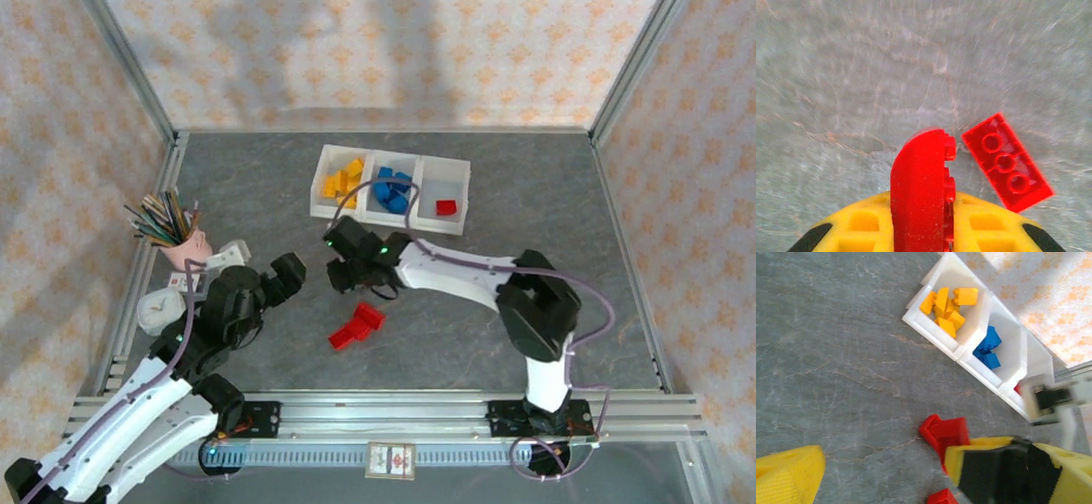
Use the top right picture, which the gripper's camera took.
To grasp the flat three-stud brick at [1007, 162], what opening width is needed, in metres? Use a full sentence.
The real width of the flat three-stud brick at [1007, 162] is roughly 0.032m.
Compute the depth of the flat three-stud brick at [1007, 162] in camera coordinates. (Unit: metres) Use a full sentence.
The distance between the lens and the flat three-stud brick at [1007, 162] is 0.142m.
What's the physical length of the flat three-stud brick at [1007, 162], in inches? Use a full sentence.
The actual length of the flat three-stud brick at [1007, 162] is close to 2.5in.
